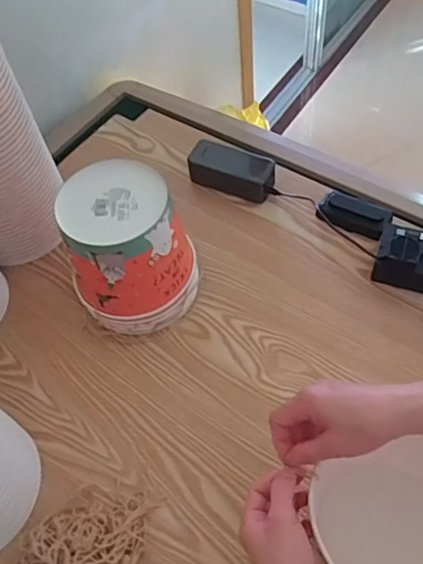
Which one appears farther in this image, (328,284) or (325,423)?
(328,284)

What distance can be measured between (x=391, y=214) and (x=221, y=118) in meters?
0.348

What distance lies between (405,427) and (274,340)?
0.299 m

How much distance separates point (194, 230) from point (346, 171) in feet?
0.888

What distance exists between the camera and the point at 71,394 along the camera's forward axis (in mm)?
681

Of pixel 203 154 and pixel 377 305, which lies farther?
pixel 203 154

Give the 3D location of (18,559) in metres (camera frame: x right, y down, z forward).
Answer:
(-0.201, 0.289, 0.569)

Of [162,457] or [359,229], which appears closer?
[162,457]

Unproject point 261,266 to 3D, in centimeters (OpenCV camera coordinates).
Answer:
(7.2, -2.2, 76.5)

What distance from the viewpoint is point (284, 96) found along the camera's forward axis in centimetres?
222.9

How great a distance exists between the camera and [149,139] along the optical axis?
922mm

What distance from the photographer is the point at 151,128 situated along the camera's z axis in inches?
36.93

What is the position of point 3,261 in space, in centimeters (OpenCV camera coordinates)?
(-29.7, -2.9, 77.8)

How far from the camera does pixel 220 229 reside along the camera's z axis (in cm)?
80.6

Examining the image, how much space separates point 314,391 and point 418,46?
2.256 m

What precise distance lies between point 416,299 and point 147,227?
1.245ft

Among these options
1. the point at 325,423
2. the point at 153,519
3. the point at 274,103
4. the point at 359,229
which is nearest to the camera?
the point at 325,423

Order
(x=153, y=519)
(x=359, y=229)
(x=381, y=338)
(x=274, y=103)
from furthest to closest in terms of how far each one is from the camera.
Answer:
(x=274, y=103) > (x=359, y=229) > (x=381, y=338) > (x=153, y=519)

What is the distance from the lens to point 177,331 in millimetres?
716

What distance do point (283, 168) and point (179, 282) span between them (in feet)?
0.978

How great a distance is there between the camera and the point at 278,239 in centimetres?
78.9

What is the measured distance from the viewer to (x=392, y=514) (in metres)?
0.574

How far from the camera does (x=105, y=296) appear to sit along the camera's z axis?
653 mm
